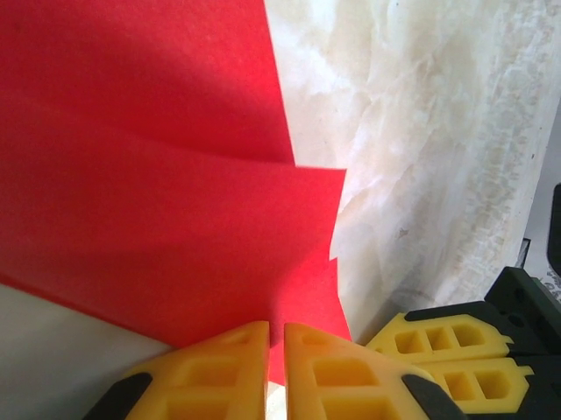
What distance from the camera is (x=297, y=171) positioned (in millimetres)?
89

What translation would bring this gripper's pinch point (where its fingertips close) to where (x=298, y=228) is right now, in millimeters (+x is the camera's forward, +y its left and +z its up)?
(0, -6, 30)

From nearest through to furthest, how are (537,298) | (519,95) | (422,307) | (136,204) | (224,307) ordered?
(136,204) < (224,307) < (537,298) < (422,307) < (519,95)

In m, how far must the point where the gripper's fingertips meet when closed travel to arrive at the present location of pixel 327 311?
0.03

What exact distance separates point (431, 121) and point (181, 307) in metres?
0.13

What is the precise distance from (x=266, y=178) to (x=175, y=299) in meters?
0.03

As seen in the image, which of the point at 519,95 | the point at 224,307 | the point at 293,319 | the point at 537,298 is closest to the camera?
the point at 224,307

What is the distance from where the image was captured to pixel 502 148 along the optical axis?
0.26 m

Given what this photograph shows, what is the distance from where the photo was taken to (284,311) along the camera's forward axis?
0.323 ft

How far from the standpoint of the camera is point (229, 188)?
0.241ft

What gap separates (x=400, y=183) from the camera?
0.458ft

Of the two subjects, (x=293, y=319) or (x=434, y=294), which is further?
(x=434, y=294)

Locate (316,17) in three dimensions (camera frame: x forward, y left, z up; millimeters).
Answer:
(82, -10, 47)

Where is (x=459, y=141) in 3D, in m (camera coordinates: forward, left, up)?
(0.182, -0.098, 0.038)

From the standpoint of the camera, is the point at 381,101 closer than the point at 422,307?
Yes

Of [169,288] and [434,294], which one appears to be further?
[434,294]

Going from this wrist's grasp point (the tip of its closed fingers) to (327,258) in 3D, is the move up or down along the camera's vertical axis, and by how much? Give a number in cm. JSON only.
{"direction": "up", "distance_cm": 2.0}

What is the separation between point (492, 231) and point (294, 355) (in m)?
0.31

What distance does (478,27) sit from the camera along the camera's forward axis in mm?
161

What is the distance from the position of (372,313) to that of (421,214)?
0.177 feet

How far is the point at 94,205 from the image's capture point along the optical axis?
5.5 centimetres

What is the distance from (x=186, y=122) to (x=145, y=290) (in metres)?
0.03

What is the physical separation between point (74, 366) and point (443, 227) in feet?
0.63

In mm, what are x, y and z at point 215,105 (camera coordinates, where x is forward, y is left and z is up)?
(66, 12, 21)

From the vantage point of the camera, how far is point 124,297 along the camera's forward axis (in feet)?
0.21

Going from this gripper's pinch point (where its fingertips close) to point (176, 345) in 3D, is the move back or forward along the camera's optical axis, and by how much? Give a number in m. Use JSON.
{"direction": "back", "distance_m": 0.019}

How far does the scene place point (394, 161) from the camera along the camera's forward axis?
131 millimetres
